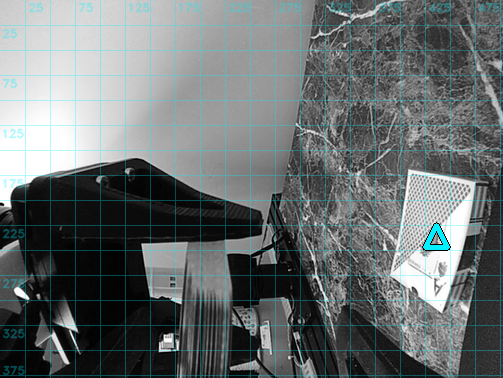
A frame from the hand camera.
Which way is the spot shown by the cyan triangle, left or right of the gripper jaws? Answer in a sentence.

Relative to the end effector, the spot shown by the cyan triangle falls on the right.

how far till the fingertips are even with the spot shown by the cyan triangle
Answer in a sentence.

In the gripper's forward direction, the gap from the tips to the spot shown by the cyan triangle measures 6.0 centimeters.

